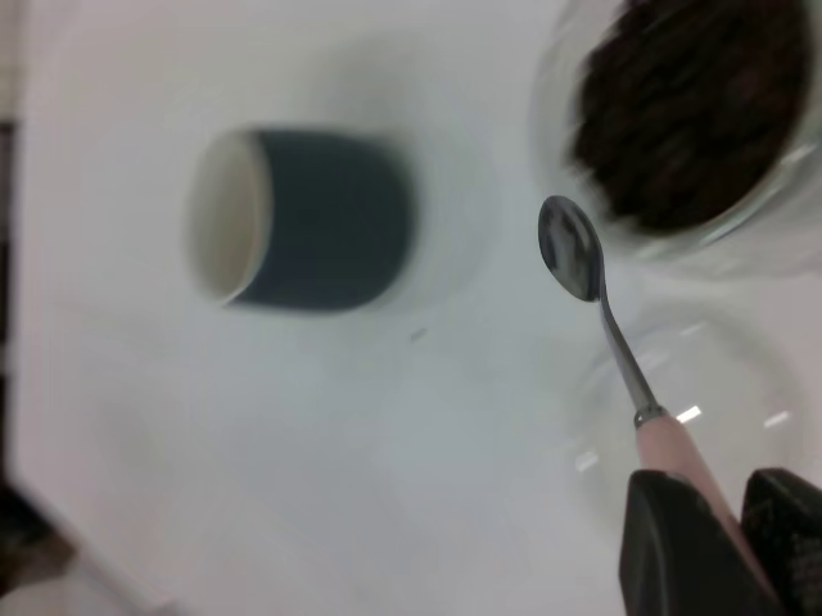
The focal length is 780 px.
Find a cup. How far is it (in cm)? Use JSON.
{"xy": [301, 212], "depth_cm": 35.0}
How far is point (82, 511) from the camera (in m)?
0.728
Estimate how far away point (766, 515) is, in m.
0.119
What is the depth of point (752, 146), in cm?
21.0
